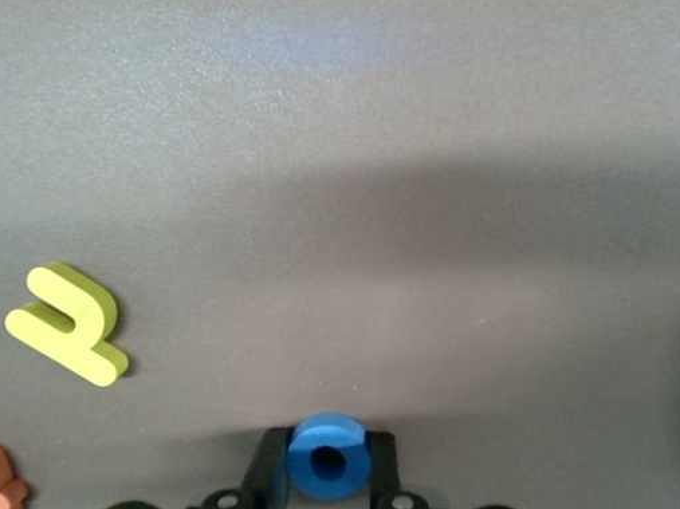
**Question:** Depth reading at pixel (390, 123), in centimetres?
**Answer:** 13.5

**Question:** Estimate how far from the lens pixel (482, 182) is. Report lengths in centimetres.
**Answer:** 13.6

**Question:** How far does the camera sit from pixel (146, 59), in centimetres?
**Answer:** 13.7

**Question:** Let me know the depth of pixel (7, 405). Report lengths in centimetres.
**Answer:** 16.1

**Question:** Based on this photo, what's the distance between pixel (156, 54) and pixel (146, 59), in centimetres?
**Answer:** 0.3

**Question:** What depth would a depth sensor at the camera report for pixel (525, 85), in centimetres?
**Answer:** 13.0

